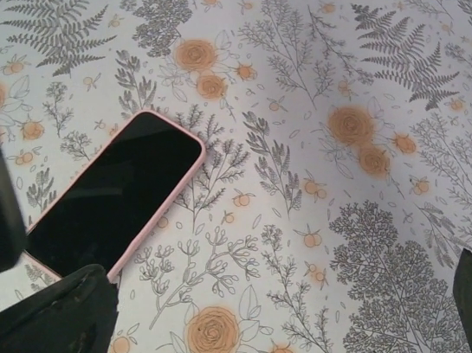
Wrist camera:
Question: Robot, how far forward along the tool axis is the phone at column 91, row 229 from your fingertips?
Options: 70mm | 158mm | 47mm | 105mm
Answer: 158mm

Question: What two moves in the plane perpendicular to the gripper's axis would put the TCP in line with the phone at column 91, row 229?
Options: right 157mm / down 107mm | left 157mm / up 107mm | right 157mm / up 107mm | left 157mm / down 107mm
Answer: left 157mm / down 107mm

